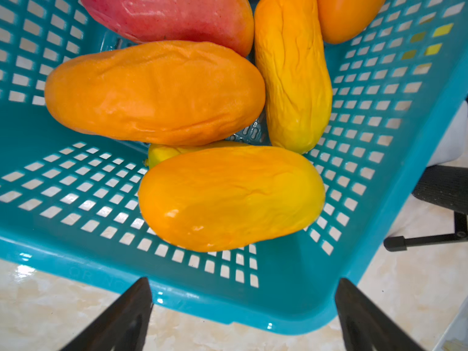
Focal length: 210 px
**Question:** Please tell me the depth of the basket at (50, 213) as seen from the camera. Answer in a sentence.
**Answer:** It's 0.111 m away.

